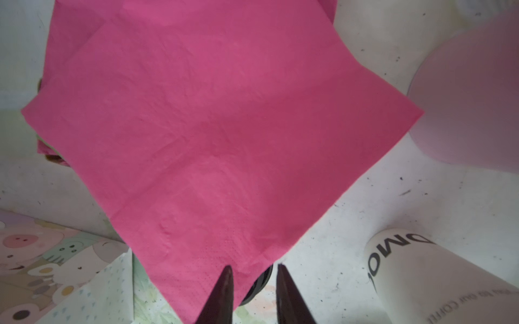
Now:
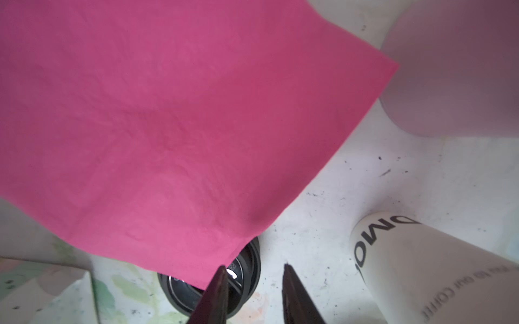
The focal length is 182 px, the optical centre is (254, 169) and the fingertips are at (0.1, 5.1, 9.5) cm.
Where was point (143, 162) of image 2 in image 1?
[191, 163]
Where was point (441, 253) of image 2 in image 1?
[451, 272]
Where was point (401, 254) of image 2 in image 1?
[413, 268]
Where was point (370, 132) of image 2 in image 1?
[394, 155]
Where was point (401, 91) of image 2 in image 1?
[428, 122]
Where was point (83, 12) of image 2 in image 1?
[161, 37]
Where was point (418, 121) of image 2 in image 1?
[442, 150]
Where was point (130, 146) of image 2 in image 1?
[183, 149]
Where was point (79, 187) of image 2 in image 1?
[133, 176]
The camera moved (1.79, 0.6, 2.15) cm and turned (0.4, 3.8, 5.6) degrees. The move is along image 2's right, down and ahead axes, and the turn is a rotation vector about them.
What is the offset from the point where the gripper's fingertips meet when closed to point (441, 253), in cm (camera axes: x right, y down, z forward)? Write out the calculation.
Match in image 1: (451, 272)
Lens distortion: small
Without the rotation = (451, 272) rotated by (-0.4, -3.8, -5.6) degrees = (435, 249)
Parallax in x = 435 - 441 = -6 px, too small to triangulate
Estimated depth: about 10.1 cm
Right of the camera: about 10.4 cm
Down from the camera: about 4.3 cm
Offset = (right, down, depth) - fingertips = (10.4, 4.3, 10.1) - (0.1, 5.1, 9.5) = (10.3, -0.8, 0.6) cm
Would closing now pinch that exact spot? no
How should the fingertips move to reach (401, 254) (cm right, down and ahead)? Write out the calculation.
Match in image 1: (413, 268)
Lens distortion: small
Without the rotation = (413, 268) rotated by (-0.4, -3.8, -5.6) degrees = (402, 250)
Parallax in y = 250 - 254 = -4 px, too small to triangulate
Estimated depth: about 11.5 cm
Right of the camera: about 9.3 cm
Down from the camera: about 5.1 cm
Offset = (right, down, depth) - fingertips = (9.3, 5.1, 11.5) - (0.1, 5.1, 9.5) = (9.2, 0.0, 2.0) cm
Would closing now pinch that exact spot? no
